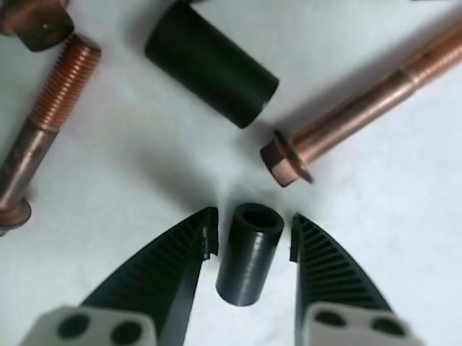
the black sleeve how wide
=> 0.018 m.
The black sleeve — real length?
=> 0.041 m.
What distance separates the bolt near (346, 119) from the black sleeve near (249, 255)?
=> 0.058 m.
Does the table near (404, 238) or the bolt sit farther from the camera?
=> The table.
